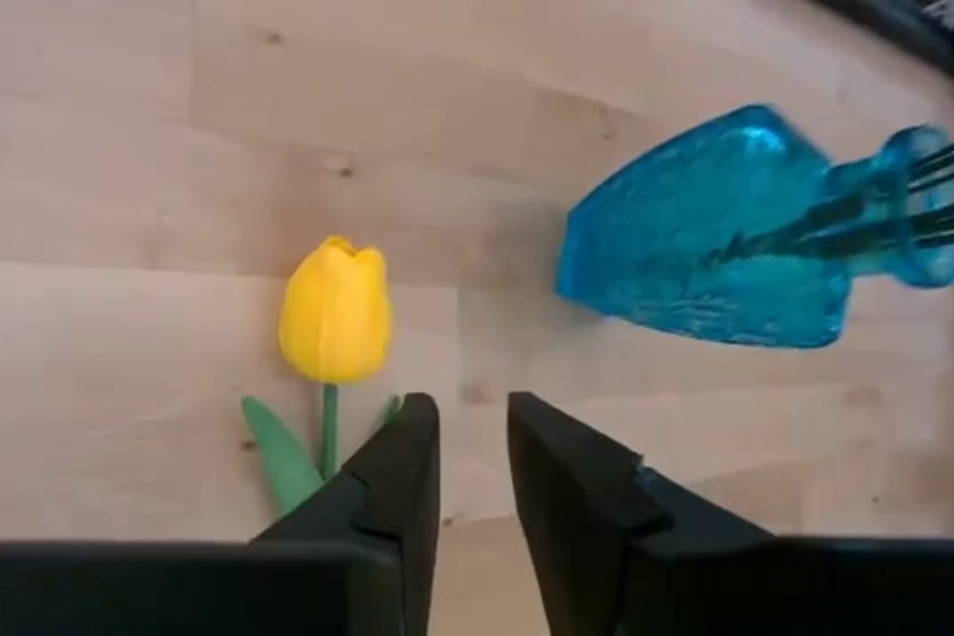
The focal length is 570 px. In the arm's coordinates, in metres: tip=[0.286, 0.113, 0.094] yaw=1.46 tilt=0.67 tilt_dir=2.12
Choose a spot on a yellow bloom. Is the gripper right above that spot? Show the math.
Yellow bloom: at (334, 325)
Where the gripper would land: (285, 390)
Error right in the image ≈ 0.007 m
Error up in the image ≈ 0.021 m
Image right, in the arm's axes = (cos(yaw), sin(yaw)) = (cos(1.46), sin(1.46)) = (0.111, 0.994)
Image up, in the arm's axes = (-sin(yaw), cos(yaw)) = (-0.994, 0.111)
Move = error right × image right + error up × image up = 0.007 × (0.111, 0.994) + 0.021 × (-0.994, 0.111) = (-0.020, 0.009) m
Goal = tip + move = (0.286, 0.113) + (-0.020, 0.009) = (0.266, 0.122) m
Length of the move = √((-0.020)² + 0.009²) = 0.022 m
Lined up (within 0.02 m)? 0.022 ≥ 0.02, so no
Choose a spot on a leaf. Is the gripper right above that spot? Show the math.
Leaf: at (295, 483)
Where the gripper would land: (285, 390)
Error right in the image ≈ 0.003 m
Error up in the image ≈ -0.033 m
Image right, in the arm's axes = (cos(yaw), sin(yaw)) = (cos(1.46), sin(1.46)) = (0.111, 0.994)
Image up, in the arm's axes = (-sin(yaw), cos(yaw)) = (-0.994, 0.111)
Move = error right × image right + error up × image up = 0.003 × (0.111, 0.994) + (-0.033) × (-0.994, 0.111) = (0.033, -0.001) m
Goal = tip + move = (0.286, 0.113) + (0.033, -0.001) = (0.319, 0.112) m
Length of the move = √(0.033² + (-0.001)²) = 0.033 m
Lined up (within 0.02 m)? 0.033 ≥ 0.02, so no
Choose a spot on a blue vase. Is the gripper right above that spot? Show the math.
Blue vase: at (672, 265)
Where the gripper would land: (285, 390)
Error right in the image ≈ 0.110 m
Error up in the image ≈ 0.041 m
Image right, in the arm's axes = (cos(yaw), sin(yaw)) = (cos(1.46), sin(1.46)) = (0.111, 0.994)
Image up, in the arm's axes = (-sin(yaw), cos(yaw)) = (-0.994, 0.111)
Move = error right × image right + error up × image up = 0.110 × (0.111, 0.994) + 0.041 × (-0.994, 0.111) = (-0.029, 0.114) m
Goal = tip + move = (0.286, 0.113) + (-0.029, 0.114) = (0.257, 0.227) m
Length of the move = √((-0.029)² + 0.114²) = 0.118 m
Lined up (within 0.02 m)? 0.118 ≥ 0.02, so no
